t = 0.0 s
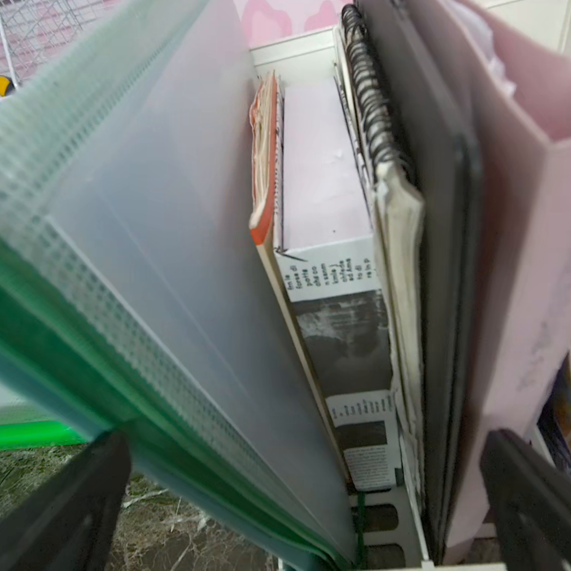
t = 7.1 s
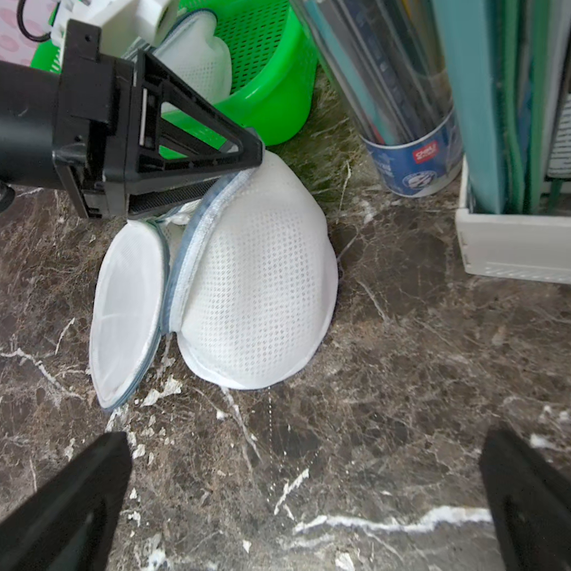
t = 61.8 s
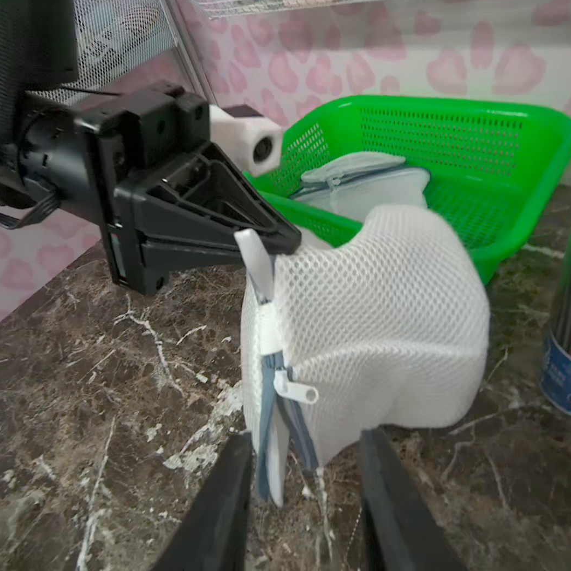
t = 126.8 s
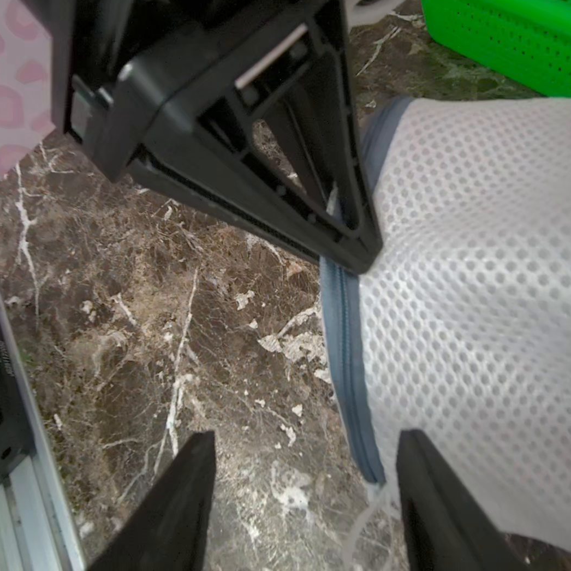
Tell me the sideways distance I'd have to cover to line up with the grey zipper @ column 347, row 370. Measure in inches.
For the grey zipper @ column 347, row 370: 0.6 inches right.

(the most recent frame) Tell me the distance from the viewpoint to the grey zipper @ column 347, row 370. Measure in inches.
Roughly 5.0 inches.

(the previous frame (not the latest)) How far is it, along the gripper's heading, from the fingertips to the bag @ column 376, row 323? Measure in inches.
Something like 3.4 inches.

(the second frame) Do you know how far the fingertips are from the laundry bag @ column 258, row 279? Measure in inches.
I'd put it at 6.1 inches.

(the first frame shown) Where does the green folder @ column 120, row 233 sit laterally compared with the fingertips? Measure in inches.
Maybe 1.4 inches left.

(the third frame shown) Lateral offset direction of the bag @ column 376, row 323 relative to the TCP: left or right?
Confirmed: right.

